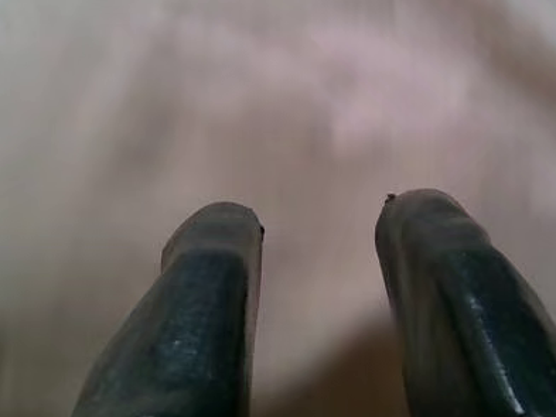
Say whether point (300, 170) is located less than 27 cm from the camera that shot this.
Yes
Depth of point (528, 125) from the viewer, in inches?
Around 6.1 in
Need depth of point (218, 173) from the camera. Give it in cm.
Around 14.9 cm
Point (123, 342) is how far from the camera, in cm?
Around 6.3 cm
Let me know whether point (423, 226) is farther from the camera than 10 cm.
No
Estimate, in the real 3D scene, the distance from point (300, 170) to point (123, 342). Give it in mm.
Around 93 mm
